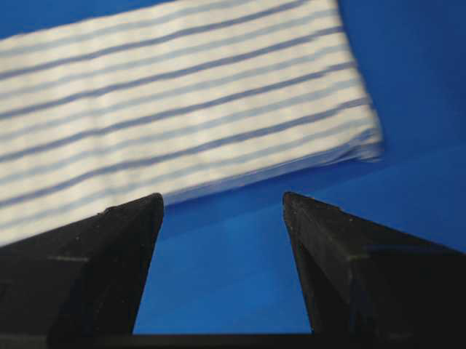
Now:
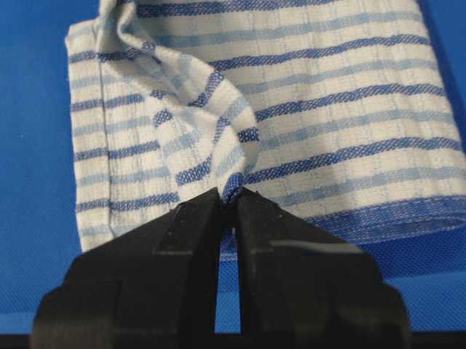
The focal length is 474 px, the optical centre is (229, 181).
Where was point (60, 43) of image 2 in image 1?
out of view
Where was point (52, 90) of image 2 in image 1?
out of view
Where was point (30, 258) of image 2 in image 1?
out of view
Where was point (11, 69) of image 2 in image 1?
out of view
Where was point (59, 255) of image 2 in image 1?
out of view
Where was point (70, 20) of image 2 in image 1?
out of view
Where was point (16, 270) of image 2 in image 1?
out of view
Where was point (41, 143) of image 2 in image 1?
out of view
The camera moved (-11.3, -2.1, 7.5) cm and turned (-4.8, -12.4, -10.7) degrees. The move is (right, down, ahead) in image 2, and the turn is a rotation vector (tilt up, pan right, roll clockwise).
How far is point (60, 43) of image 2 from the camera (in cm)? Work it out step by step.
Match in image 1: out of view, so can't triangulate
Depth by eye ~ 26.5 cm
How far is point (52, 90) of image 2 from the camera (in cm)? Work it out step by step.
Match in image 1: out of view, so can't triangulate
Depth by eye ~ 25.7 cm
